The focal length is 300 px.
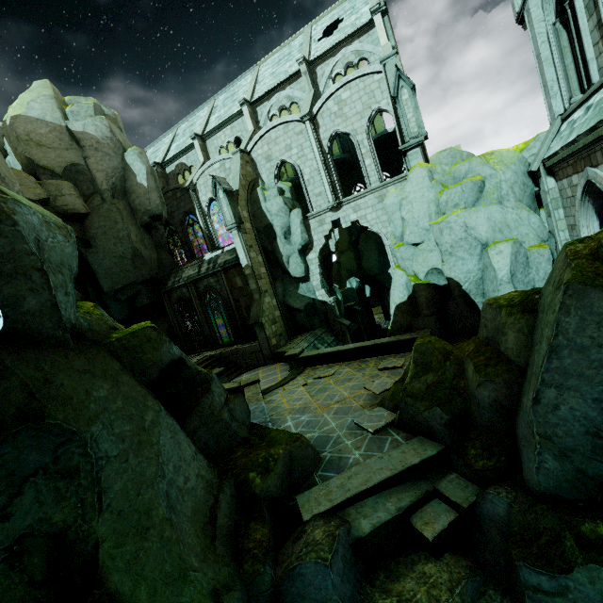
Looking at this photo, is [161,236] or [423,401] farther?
[161,236]

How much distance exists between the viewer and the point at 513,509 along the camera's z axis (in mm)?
5102

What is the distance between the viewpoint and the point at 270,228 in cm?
2269

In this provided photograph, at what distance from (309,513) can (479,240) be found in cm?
1103

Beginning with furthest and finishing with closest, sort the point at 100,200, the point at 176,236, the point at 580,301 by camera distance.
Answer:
the point at 176,236, the point at 100,200, the point at 580,301

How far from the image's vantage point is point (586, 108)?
859 centimetres

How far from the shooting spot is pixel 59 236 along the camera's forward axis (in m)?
6.60

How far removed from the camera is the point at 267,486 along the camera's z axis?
21.6 ft

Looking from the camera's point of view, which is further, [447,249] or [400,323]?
[400,323]

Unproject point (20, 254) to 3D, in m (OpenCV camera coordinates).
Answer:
(-4.68, -0.78, 5.02)

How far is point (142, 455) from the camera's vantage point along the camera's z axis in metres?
5.09

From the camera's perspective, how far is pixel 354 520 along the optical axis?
20.3ft

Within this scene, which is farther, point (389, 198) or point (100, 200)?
point (100, 200)

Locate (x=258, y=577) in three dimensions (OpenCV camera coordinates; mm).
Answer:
(-710, 4567, 4996)

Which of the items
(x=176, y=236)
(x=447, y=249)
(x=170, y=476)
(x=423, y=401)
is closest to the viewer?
(x=170, y=476)

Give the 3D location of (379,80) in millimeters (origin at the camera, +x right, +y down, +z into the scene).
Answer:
(4886, -13889, 18953)

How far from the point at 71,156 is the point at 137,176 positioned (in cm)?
439

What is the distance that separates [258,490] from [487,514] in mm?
4461

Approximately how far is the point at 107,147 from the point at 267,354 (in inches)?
782

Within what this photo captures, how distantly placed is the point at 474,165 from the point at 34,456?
15703mm

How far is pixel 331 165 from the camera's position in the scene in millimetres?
21188

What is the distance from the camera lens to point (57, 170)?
21.6 meters

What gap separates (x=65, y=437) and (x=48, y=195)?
22776 millimetres
